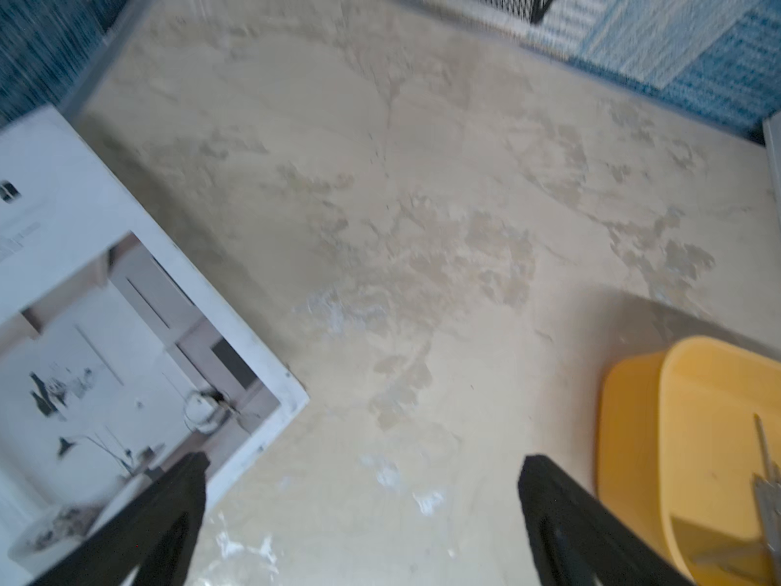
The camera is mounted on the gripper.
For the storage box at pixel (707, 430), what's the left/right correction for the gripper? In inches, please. The off-center distance of the storage box at pixel (707, 430) from the gripper centerline is 11.9 inches right.
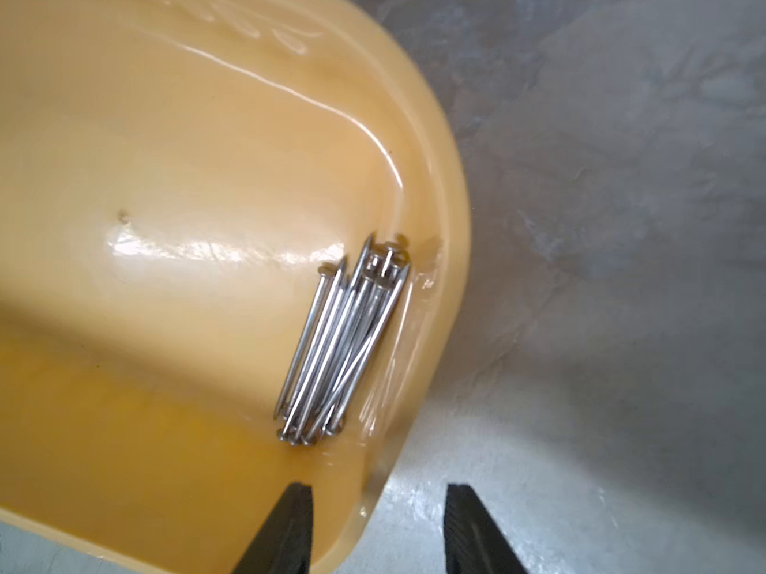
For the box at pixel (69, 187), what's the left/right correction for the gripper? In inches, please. The off-center distance of the box at pixel (69, 187) from the gripper centerline is 4.8 inches left.
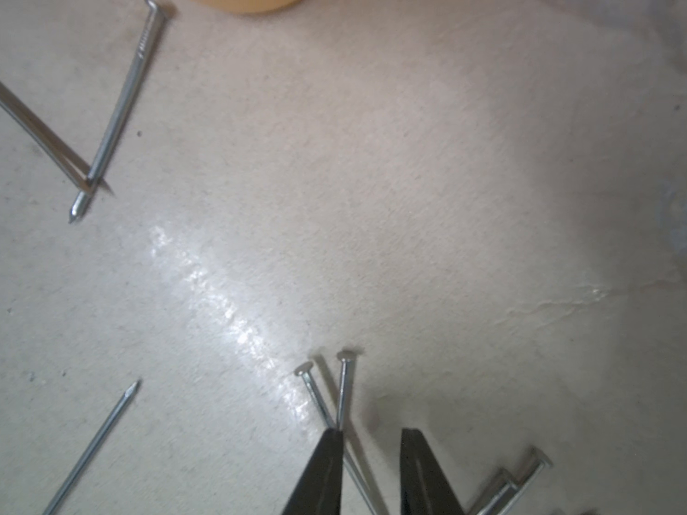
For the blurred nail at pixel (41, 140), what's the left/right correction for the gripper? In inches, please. The off-center distance of the blurred nail at pixel (41, 140) from the gripper centerline is 4.5 inches left.
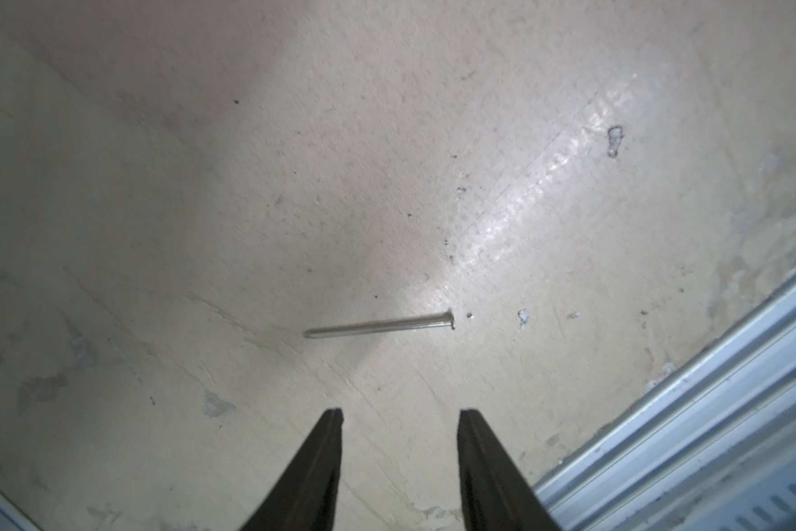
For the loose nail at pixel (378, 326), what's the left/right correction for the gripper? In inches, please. The off-center distance of the loose nail at pixel (378, 326) from the gripper centerline is 0.5 inches left.
